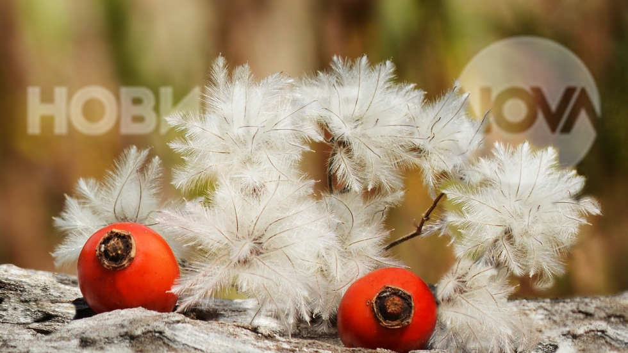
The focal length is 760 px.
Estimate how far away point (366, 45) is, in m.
0.185
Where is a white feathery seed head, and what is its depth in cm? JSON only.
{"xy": [255, 246], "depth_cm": 11.2}
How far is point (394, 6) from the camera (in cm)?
18.6
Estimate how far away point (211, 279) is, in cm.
10.9
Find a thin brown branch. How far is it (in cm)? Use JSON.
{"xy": [420, 225], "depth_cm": 12.4}
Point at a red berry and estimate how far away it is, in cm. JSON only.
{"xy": [127, 269], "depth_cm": 11.1}
